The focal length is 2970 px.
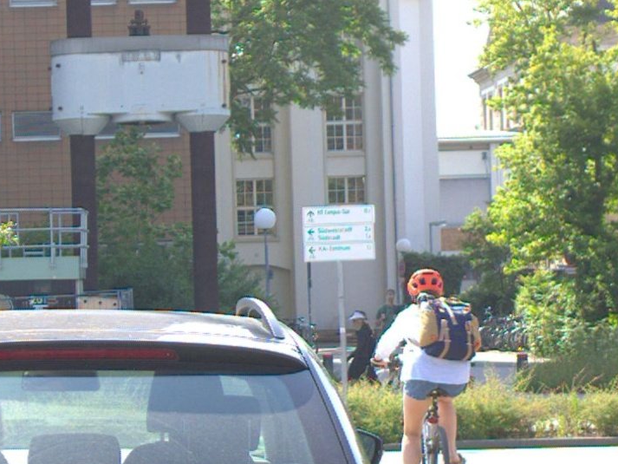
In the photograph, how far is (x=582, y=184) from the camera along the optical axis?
79.9 m

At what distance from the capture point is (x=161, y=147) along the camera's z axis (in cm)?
6942

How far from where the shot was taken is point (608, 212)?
7986cm

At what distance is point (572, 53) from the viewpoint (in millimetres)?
77856

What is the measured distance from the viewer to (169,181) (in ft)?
227

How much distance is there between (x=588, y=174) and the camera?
8020 cm

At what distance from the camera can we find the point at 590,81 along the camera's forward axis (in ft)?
255
